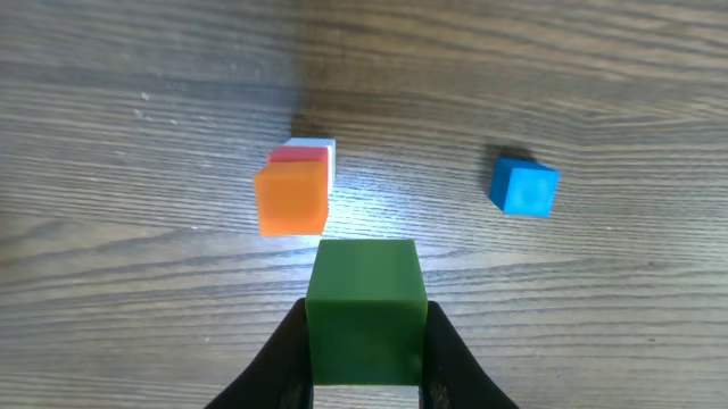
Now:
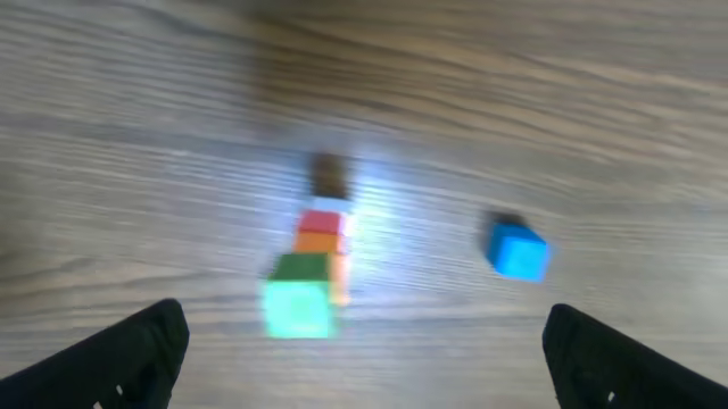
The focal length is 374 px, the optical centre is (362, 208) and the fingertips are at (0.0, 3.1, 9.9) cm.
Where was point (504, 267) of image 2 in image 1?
[507, 204]
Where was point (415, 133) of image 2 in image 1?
[399, 58]
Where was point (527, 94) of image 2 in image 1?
[521, 4]
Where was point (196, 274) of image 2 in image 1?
[173, 233]
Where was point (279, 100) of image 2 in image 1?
[246, 28]
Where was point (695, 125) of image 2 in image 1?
[720, 27]
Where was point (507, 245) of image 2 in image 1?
[511, 177]
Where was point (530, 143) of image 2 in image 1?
[531, 62]
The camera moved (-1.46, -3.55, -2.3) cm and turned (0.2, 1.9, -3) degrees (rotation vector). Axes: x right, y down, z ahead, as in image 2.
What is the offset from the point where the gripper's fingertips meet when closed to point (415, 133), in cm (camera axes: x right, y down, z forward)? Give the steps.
Match in image 1: (399, 58)
Lens distortion: small
Corrected for the turn = (399, 58) rotated by (-0.2, -1.9, 3) degrees = (394, 62)
Disparity in y = 62 − 133 = -71 px
Pixels from centre = 62 − 208 = -146 px
Depth = (focal length × move down − pixels from centre × move ahead) / disparity = (374 × (-3.55) − (-146) × (-2.3)) / (-71) = (-1327.7 − 335.8) / (-71) = -1663.5 / (-71) = 23.4 cm
Right of the camera = (x − centre x) × depth / focal length = (415 − 362) × 23.4 / 374 = 3.3 cm
Down from the camera = (y − centre y) × depth / focal length = (133 − 208) × 23.4 / 374 = -4.7 cm
From the fingertips = (right, down, depth) − fingertips = (3.3, -4.7, 23.4) − (0.0, 3.1, 9.9) = (3.3, -7.8, 13.5) cm
Between the fingers? no
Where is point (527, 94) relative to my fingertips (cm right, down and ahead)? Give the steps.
Match in image 1: (521, 4)
Lens distortion: small
Corrected for the turn = (521, 4) rotated by (-0.2, -1.9, 3) degrees = (516, 17)
Disparity in y = 17 − 94 = -77 px
Pixels from centre = 17 − 208 = -191 px
Depth = (focal length × move down − pixels from centre × move ahead) / disparity = (374 × (-3.55) − (-191) × (-2.3)) / (-77) = (-1327.7 − 439.3) / (-77) = -1767 / (-77) = 22.9 cm
Right of the camera = (x − centre x) × depth / focal length = (527 − 362) × 22.9 / 374 = 10.1 cm
Down from the camera = (y − centre y) × depth / focal length = (94 − 208) × 22.9 / 374 = -7.0 cm
From the fingertips = (right, down, depth) − fingertips = (10.1, -7.0, 22.9) − (0.0, 3.1, 9.9) = (10.1, -10.1, 13.0) cm
Between the fingers? no
